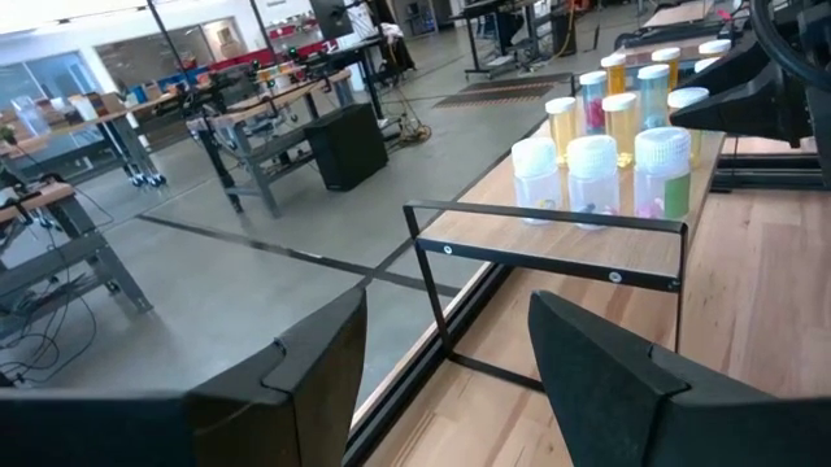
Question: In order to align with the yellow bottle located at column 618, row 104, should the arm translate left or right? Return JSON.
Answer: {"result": "right"}

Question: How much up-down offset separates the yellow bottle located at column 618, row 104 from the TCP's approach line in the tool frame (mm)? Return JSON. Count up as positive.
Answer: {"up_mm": 40}

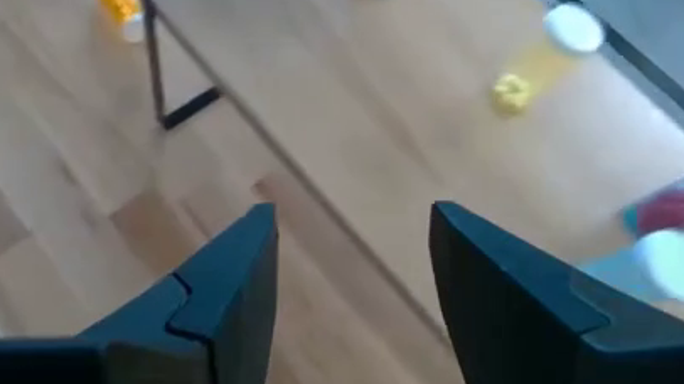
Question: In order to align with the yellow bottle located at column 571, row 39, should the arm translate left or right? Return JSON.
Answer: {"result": "right"}

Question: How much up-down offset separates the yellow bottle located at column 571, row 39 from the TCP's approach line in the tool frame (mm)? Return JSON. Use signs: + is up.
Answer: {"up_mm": 7}

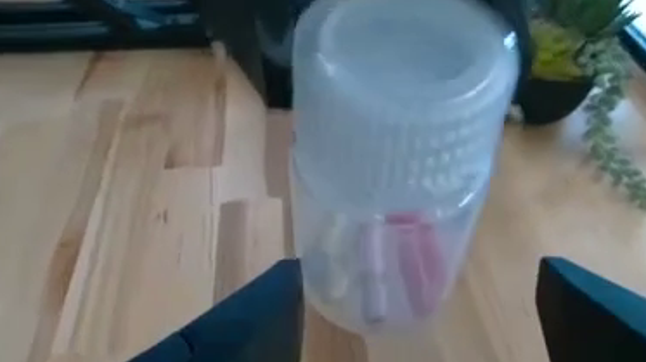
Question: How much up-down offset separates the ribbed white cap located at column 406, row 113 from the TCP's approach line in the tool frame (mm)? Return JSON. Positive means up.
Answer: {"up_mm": 37}

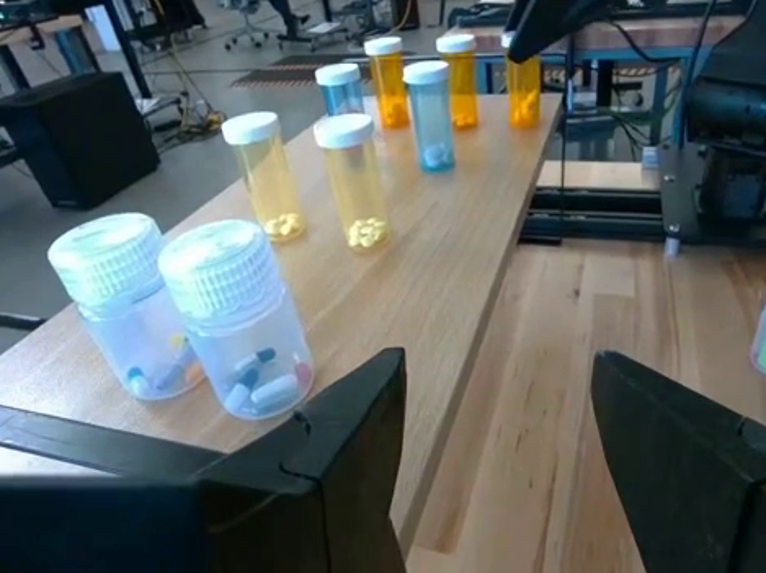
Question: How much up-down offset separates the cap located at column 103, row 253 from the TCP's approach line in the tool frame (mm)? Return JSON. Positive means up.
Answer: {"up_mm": 9}

